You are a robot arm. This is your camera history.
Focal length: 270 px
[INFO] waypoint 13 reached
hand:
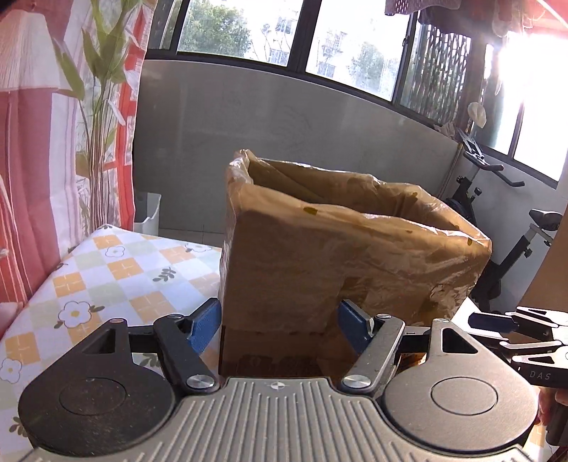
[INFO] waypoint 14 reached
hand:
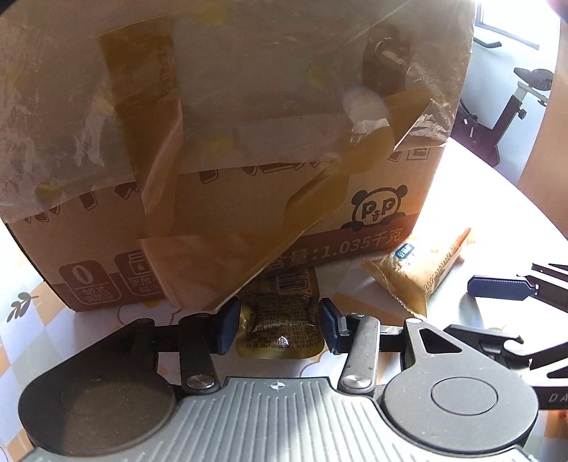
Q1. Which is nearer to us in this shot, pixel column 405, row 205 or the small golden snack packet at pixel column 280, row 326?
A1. Comparing pixel column 405, row 205 with the small golden snack packet at pixel column 280, row 326, the nearer to the camera is the small golden snack packet at pixel column 280, row 326.

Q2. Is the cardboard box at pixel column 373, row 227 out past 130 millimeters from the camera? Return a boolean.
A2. true

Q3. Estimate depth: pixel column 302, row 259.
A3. From where the picture was taken, pixel column 302, row 259 is about 186 millimeters away.

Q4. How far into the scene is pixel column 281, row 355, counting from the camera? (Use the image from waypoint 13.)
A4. As far as I can tell, pixel column 281, row 355 is 267 millimeters from the camera.

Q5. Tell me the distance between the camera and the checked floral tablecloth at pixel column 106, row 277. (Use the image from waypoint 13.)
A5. The estimated depth of the checked floral tablecloth at pixel column 106, row 277 from the camera is 376 millimeters.

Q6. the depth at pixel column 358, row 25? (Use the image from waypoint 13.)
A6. Pixel column 358, row 25 has a depth from the camera of 1235 millimeters.

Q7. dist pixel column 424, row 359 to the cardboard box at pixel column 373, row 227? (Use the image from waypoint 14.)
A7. Measured in 3D, the distance from pixel column 424, row 359 to the cardboard box at pixel column 373, row 227 is 132 millimeters.

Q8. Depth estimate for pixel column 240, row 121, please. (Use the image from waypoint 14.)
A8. Seen from the camera, pixel column 240, row 121 lies at a depth of 103 millimeters.

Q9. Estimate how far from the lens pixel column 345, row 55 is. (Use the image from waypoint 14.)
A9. The camera depth at pixel column 345, row 55 is 94 millimeters.

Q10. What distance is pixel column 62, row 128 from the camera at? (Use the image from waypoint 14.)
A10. The camera is separated from pixel column 62, row 128 by 77 millimeters.

